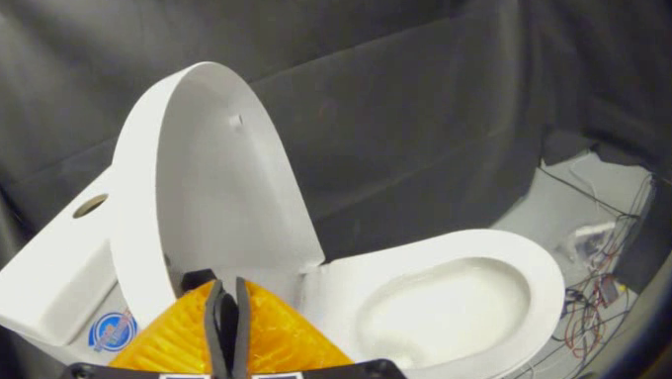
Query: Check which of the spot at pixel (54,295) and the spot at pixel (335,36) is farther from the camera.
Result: the spot at pixel (335,36)
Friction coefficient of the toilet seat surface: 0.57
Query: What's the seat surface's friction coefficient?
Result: 0.57
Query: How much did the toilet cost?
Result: Can't tell from the photo.
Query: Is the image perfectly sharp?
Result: No, it's a bit soft and blurry.
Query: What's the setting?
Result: It's an indoor space with dark cloth hung as a backdrop and a grey floor showing at the right.
